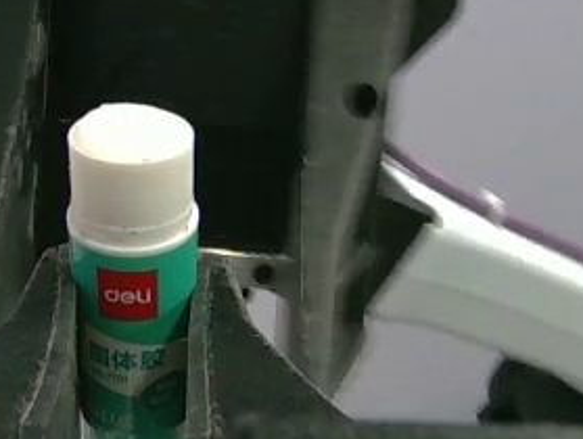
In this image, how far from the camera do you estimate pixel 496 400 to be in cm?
52.3

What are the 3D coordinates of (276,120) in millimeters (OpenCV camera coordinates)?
(-4, -25, 208)

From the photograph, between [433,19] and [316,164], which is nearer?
[316,164]

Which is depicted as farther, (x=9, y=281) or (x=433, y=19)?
(x=433, y=19)

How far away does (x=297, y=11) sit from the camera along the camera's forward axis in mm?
200

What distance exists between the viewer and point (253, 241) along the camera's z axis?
0.221 m

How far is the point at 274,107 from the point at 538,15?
0.568m

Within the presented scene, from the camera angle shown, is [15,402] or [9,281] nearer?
[15,402]

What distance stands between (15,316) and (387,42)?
0.371 feet

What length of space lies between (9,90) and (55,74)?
1.29 inches

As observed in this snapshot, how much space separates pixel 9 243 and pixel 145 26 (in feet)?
0.223

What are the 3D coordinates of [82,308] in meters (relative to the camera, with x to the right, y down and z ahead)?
(-0.030, 0.013, 0.117)

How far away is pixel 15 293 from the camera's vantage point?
0.553 ft

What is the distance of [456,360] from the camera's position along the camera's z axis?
841mm

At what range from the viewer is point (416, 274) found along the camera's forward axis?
1.247ft

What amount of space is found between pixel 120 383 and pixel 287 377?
29mm

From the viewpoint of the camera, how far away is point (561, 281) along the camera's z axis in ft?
1.350

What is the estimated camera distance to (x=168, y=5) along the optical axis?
0.199m

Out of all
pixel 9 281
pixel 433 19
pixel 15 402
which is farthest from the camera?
pixel 433 19

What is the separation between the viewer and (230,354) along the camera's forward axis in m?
0.098

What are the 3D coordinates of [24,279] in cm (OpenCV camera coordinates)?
(-5.9, 1.3, 17.6)

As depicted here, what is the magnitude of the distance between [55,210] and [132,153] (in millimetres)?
104

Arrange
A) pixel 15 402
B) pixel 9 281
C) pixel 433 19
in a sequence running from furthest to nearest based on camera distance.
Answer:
pixel 433 19 > pixel 9 281 > pixel 15 402
